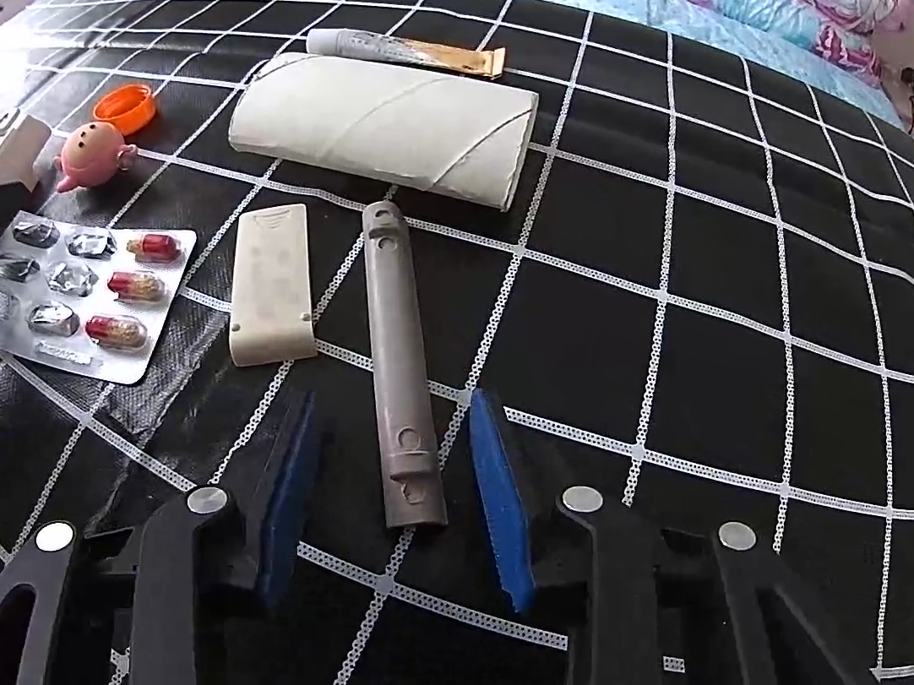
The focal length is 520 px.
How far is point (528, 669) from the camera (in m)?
0.087
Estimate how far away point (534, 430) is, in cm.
12.2
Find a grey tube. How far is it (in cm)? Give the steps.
Pixel: (402, 362)
Edges: (372, 368), (426, 362)
Size in the image = √((426 - 372)² + (368 - 362)²) = 54 px
Actual size ≈ 1.3 cm
Distance = focal length × actual size / size in the image = 520 × 1.3 / 54 = 12.5 cm
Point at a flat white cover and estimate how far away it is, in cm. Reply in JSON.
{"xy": [273, 286], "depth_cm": 14.5}
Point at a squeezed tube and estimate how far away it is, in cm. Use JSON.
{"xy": [406, 51], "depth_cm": 22.0}
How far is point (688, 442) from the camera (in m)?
0.117
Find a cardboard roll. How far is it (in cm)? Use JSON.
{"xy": [385, 126], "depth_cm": 15.7}
